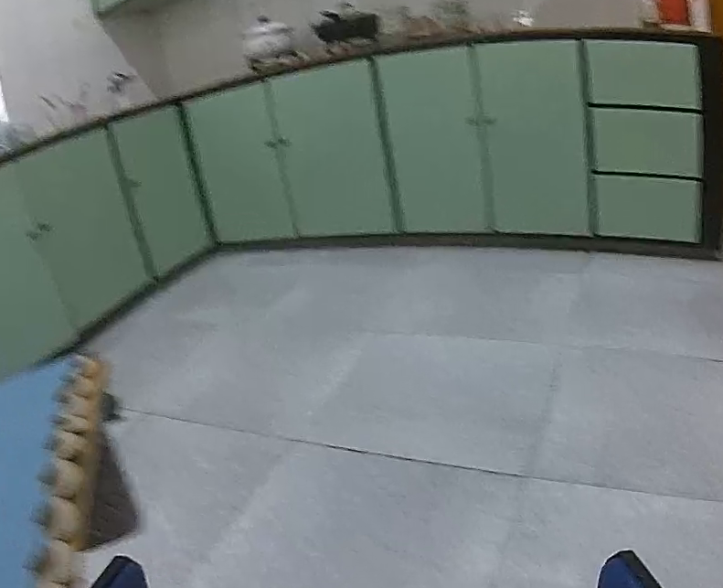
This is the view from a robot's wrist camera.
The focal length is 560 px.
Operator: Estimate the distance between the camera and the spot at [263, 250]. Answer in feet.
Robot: Approx. 8.3 ft.
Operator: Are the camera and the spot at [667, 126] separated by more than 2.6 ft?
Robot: Yep.
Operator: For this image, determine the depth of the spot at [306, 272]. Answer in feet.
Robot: Approx. 7.1 ft.
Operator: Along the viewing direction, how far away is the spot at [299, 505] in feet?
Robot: Approx. 3.2 ft.
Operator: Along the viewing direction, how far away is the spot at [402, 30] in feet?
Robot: Approx. 6.4 ft.
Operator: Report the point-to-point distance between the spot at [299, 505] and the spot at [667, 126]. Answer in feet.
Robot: Approx. 5.1 ft.
